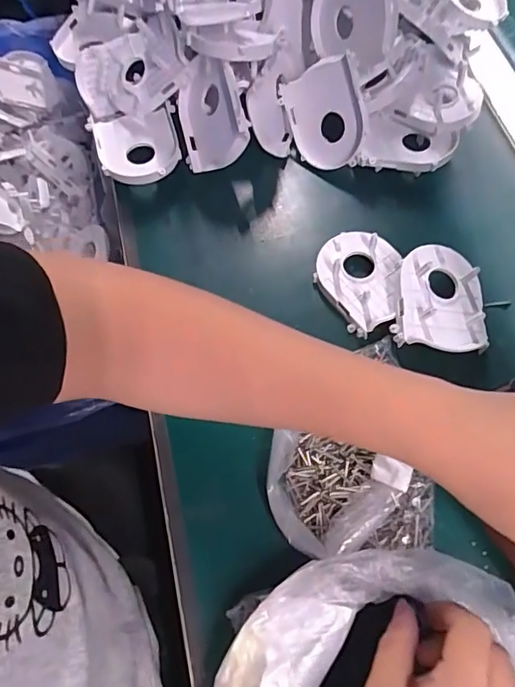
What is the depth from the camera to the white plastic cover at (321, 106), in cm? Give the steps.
Edge pixels: (310, 67), (341, 167)
Actual span across the view: about 8.8 cm
Span in the image = sqrt((341 - 310)^2 + (167 - 67)^2) = 105 px
Focal length: about 500 px
Depth = focal length * actual span / span in the image = 500 * 8.8 / 105 = 41.9 cm
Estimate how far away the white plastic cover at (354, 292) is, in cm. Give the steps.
Edge pixels: (358, 231), (358, 336)
Actual span across the view: about 7.9 cm
Span in the image = 336 - 231 = 105 px
Depth = focal length * actual span / span in the image = 500 * 7.9 / 105 = 37.6 cm
